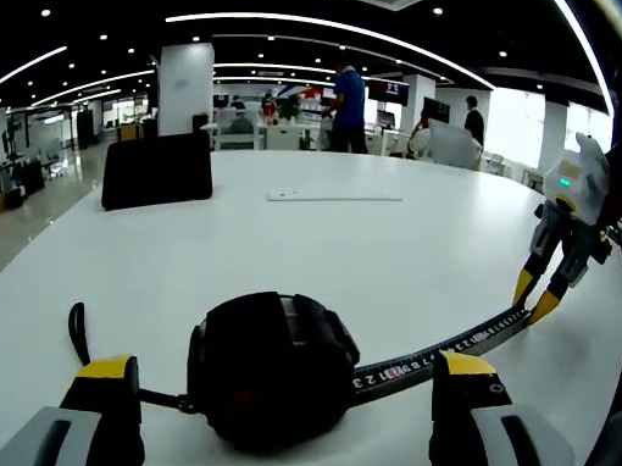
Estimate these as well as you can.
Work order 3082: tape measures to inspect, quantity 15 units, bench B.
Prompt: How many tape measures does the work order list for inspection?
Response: The work order lists 15 units for inspection.

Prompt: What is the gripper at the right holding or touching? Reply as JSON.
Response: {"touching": "end of the tape measure's blade"}

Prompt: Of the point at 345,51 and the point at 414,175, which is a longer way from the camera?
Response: The point at 345,51.

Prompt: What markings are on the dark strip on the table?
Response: It has pale numbers and graduation lines, with some numbers in red.

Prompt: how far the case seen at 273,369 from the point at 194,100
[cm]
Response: 593.9 centimetres.

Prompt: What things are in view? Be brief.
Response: Tape measure, grippers, white table, black box-like object, thin white strip, people, office furniture.

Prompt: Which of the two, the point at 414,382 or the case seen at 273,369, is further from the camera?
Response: The point at 414,382.

